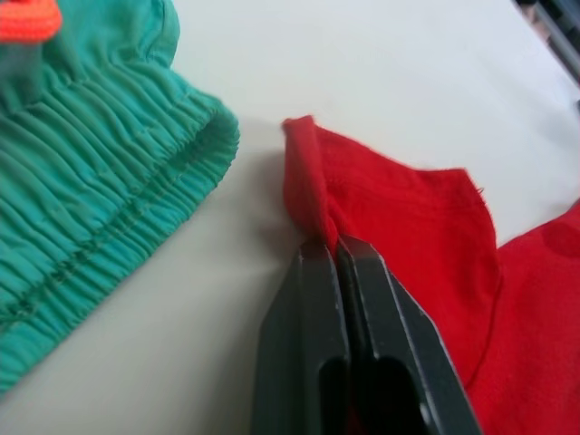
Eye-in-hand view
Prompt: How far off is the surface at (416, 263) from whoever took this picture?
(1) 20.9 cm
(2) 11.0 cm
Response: 2

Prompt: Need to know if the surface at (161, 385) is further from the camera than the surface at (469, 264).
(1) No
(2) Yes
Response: 1

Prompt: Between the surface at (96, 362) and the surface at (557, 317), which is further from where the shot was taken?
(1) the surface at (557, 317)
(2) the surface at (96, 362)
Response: 1

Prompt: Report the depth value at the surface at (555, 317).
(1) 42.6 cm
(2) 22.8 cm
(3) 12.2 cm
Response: 3

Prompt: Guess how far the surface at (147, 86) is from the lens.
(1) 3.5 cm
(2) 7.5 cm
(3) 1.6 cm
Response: 2

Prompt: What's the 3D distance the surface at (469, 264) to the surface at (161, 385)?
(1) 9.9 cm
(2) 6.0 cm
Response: 1

